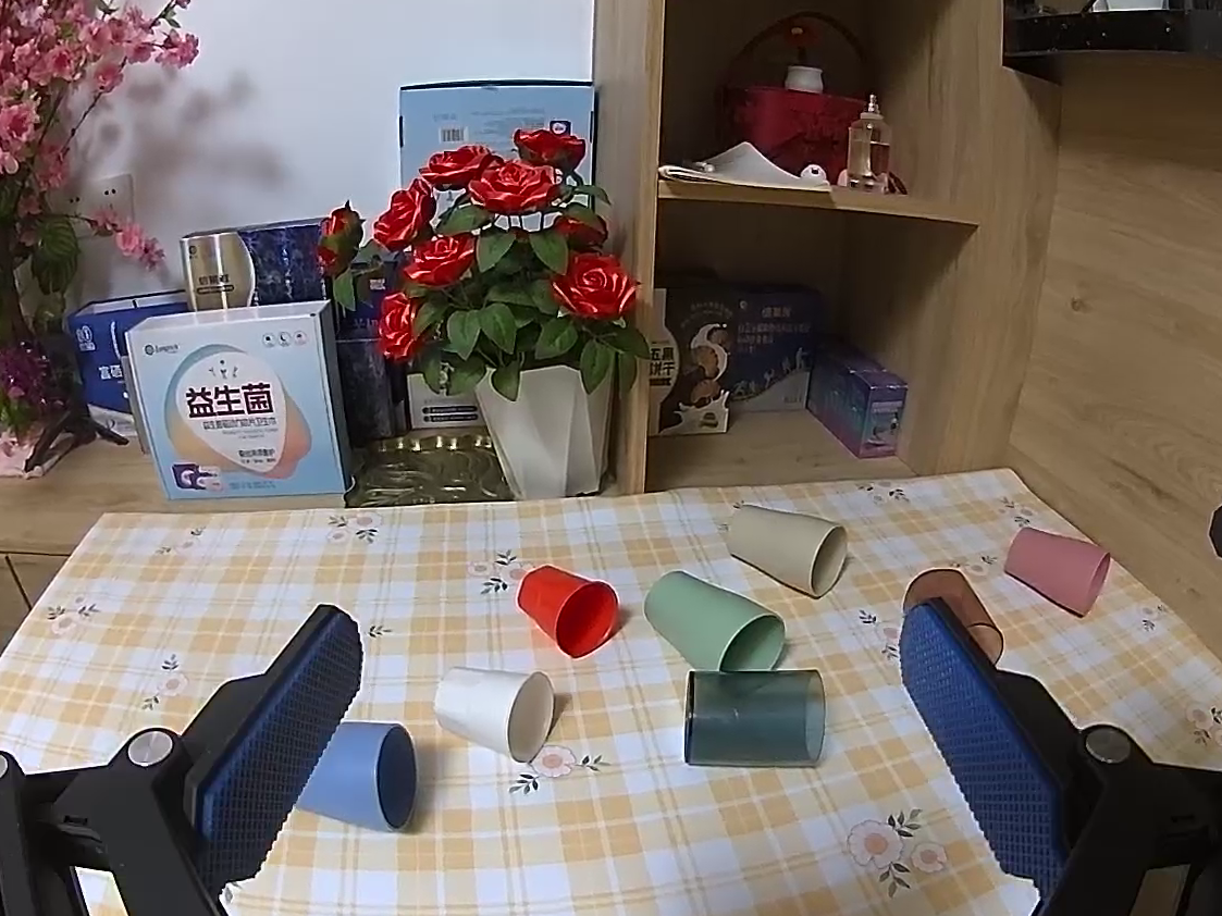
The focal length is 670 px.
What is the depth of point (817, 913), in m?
0.307
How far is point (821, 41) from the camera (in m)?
0.867
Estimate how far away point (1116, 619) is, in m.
0.541
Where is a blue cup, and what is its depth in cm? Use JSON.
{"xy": [368, 778], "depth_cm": 32.6}
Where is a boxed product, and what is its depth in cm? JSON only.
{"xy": [235, 391], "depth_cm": 71.6}
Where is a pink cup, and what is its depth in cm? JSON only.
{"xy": [1063, 567], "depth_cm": 56.3}
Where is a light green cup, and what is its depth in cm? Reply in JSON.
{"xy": [718, 631], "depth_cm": 47.4}
